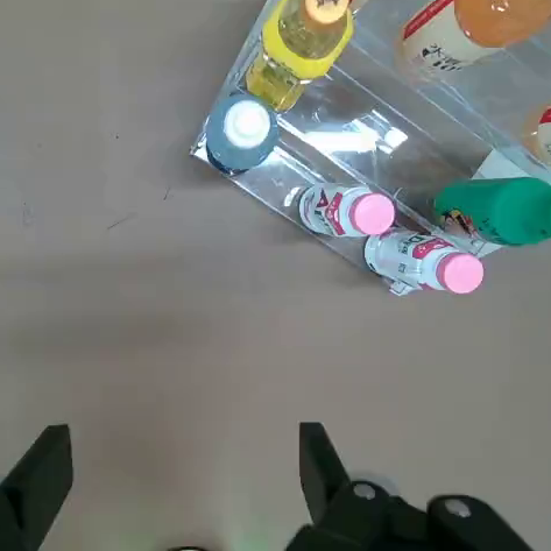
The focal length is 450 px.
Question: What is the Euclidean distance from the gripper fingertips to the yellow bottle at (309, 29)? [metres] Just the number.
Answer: 0.278

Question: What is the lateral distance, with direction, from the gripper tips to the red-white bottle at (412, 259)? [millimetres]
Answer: right: 225

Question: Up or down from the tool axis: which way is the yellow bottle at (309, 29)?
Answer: up

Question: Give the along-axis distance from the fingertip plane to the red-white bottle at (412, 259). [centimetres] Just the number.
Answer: 34.2

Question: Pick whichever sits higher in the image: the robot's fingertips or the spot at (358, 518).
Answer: the robot's fingertips

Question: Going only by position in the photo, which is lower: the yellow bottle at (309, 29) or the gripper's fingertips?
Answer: the gripper's fingertips

